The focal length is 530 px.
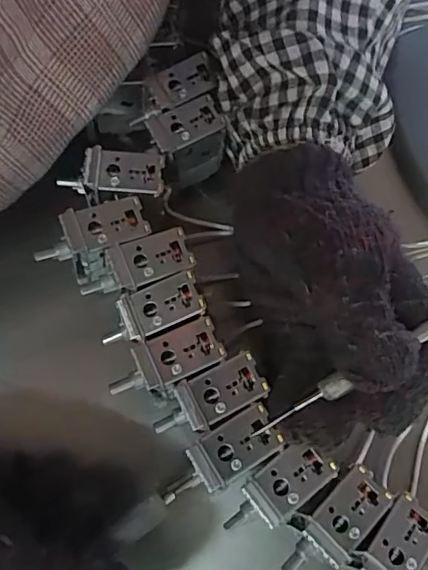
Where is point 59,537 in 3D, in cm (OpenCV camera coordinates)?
(-5.9, 9.8, 20.5)

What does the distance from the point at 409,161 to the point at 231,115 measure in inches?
5.05

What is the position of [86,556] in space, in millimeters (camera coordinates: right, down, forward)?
(-48, 103, 201)

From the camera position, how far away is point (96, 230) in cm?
25.3

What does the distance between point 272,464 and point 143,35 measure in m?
0.211

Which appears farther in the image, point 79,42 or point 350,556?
point 79,42

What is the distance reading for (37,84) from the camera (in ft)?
0.762

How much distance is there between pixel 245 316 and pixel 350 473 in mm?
102

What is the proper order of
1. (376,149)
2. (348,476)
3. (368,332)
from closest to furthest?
1. (368,332)
2. (348,476)
3. (376,149)

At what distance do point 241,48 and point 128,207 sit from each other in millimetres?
95

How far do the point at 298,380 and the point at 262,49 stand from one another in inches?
6.12

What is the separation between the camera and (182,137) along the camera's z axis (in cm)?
27.2

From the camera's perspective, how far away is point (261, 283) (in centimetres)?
25.7

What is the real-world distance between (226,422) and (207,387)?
0.018 meters

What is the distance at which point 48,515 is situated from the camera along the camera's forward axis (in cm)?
21.5

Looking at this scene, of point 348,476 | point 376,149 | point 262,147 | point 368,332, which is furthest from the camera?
point 376,149

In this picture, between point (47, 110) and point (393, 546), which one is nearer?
point (393, 546)

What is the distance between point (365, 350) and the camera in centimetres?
19.8

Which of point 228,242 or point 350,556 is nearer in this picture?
point 350,556

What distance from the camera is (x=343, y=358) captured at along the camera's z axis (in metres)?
0.209

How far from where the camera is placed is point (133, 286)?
0.245 metres

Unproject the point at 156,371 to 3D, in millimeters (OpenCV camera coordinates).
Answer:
(-25, 38, 234)

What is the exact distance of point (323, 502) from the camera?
0.219 meters
